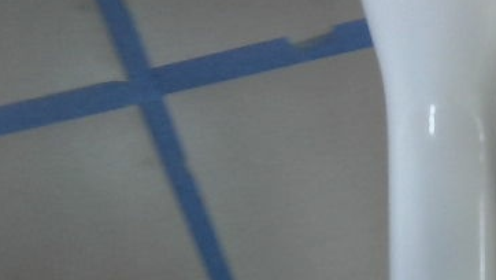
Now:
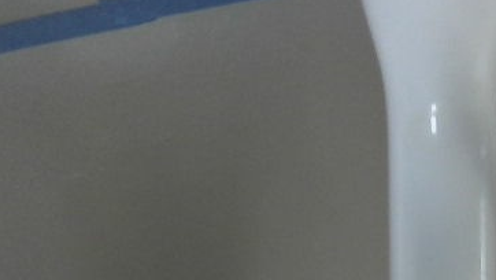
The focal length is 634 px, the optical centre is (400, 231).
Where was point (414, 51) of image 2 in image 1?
moved
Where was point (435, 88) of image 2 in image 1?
moved
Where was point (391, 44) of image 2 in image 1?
moved
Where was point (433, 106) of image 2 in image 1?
moved
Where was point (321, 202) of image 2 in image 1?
out of view
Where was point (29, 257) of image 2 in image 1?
out of view
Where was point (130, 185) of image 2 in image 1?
out of view
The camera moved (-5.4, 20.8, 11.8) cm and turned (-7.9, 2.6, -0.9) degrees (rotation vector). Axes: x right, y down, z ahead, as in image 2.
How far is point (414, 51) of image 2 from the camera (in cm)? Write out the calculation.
In image 1: it moved, so can't triangulate
Depth ≈ 12.8 cm
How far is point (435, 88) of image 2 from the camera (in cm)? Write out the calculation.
In image 1: it moved, so can't triangulate
Depth ≈ 12.8 cm
